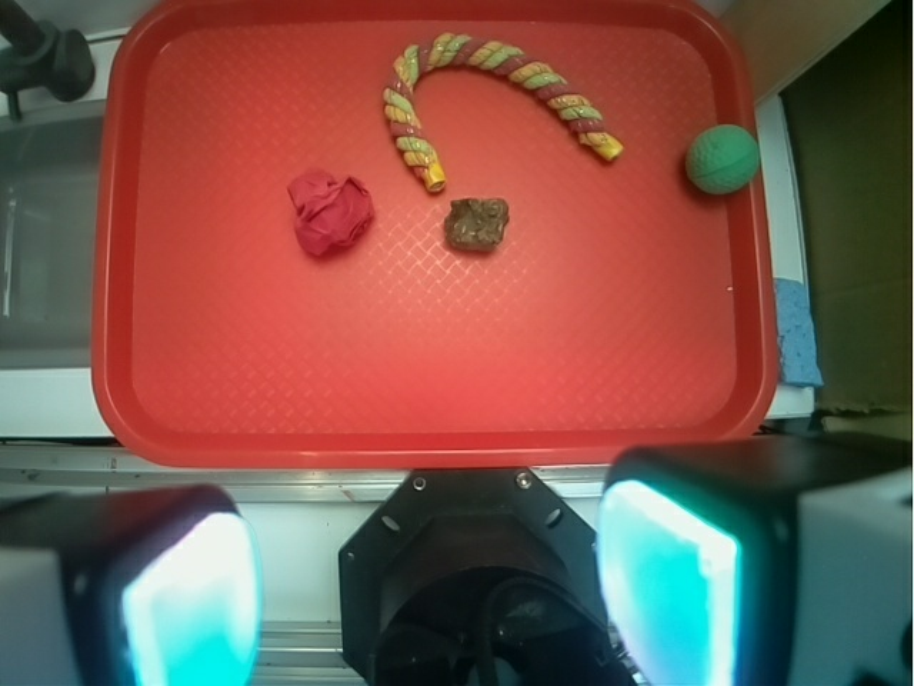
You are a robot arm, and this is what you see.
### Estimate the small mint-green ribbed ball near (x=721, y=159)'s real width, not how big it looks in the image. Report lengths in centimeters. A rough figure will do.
4 cm

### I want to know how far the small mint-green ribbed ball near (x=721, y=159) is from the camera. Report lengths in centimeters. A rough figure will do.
26 cm

